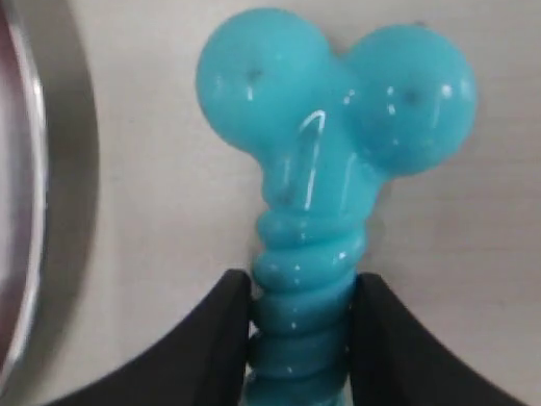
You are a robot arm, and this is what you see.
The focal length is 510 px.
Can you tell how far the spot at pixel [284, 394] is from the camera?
Roughly 10.9 cm.
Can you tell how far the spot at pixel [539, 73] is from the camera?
Roughly 11.9 cm.
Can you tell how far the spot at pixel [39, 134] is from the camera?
Roughly 12.9 cm.
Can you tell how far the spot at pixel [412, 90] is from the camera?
Roughly 9.6 cm.
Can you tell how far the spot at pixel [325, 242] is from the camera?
Roughly 10.7 cm.
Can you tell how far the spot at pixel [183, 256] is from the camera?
Roughly 13.9 cm.
